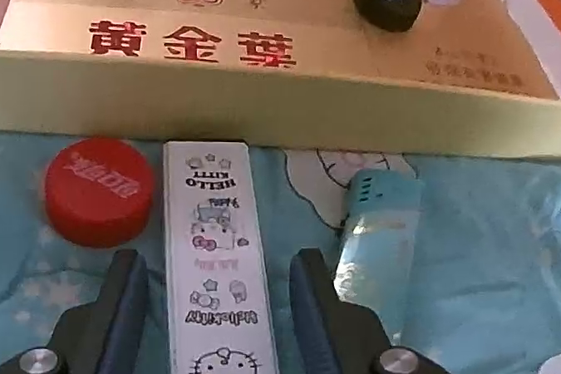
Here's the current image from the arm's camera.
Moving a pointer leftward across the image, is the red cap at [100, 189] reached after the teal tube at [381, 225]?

yes

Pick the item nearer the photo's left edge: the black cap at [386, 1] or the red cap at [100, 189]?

the red cap

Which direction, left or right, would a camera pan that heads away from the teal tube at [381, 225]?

left

